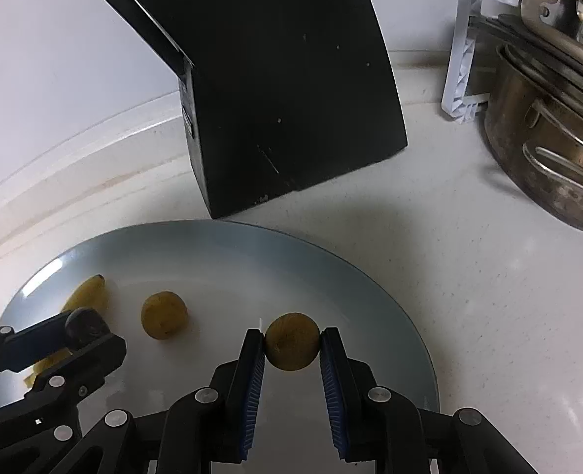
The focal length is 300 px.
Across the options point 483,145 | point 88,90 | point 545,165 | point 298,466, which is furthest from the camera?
point 483,145

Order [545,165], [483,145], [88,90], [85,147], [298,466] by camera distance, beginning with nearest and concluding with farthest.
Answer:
[298,466] < [545,165] < [88,90] < [85,147] < [483,145]

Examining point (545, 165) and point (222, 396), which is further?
point (545, 165)

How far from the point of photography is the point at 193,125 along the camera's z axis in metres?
0.167

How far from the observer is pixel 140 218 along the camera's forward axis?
0.233 m

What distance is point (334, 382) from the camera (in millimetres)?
80

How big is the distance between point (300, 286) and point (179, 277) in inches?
3.09

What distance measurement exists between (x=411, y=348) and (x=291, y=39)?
0.165 metres

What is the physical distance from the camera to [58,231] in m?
0.241

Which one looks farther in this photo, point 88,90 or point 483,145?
point 483,145

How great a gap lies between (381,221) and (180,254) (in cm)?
13.7

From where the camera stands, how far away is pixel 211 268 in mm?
181

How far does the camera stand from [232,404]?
0.071 metres

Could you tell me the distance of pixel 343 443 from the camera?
0.061 meters

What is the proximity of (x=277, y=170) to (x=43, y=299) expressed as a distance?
0.206m

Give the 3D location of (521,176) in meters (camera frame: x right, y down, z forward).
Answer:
(0.203, -0.057, 0.209)

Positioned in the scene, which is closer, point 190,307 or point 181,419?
point 181,419

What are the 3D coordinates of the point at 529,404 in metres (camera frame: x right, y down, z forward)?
(0.139, 0.094, 0.116)

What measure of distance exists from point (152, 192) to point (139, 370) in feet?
0.522

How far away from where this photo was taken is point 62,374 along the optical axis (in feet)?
0.289

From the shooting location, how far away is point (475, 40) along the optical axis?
0.194 meters

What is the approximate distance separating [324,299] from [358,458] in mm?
102

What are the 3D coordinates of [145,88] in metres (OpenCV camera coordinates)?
(-0.129, -0.134, 0.225)
